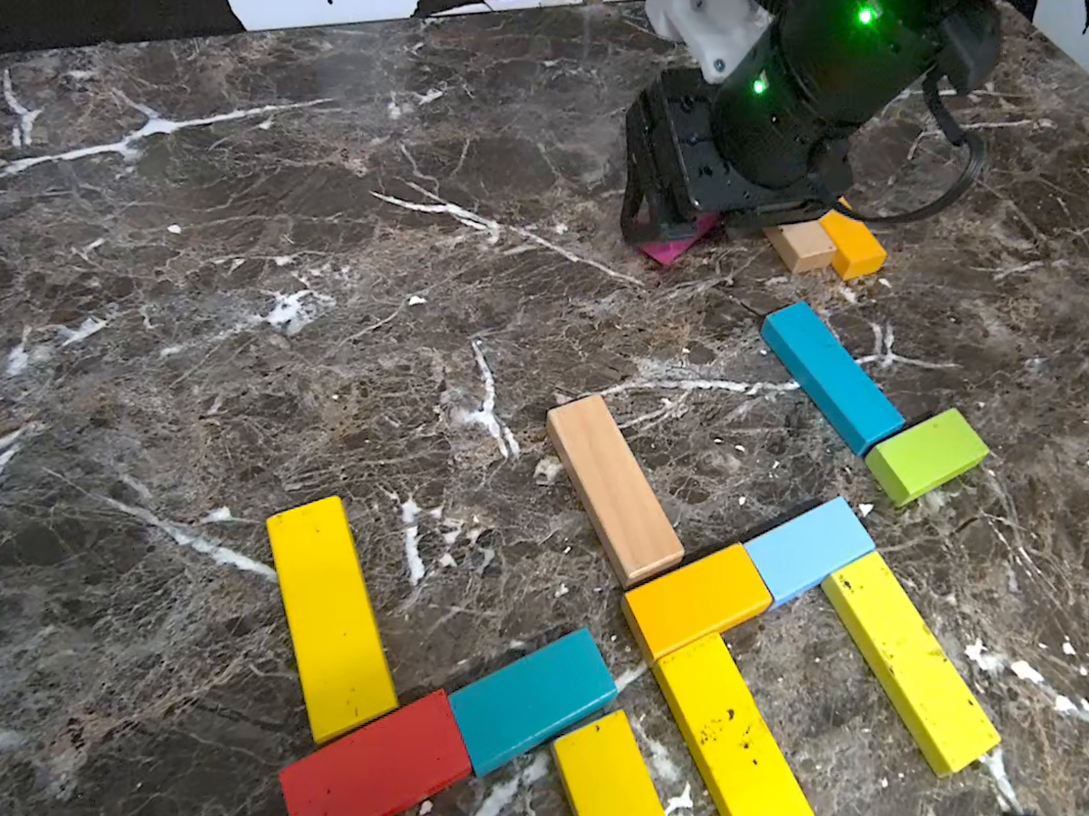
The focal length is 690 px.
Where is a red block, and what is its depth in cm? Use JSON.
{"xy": [394, 763], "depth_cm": 24.6}
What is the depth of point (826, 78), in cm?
26.8
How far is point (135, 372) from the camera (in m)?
0.324
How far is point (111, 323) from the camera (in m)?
0.336
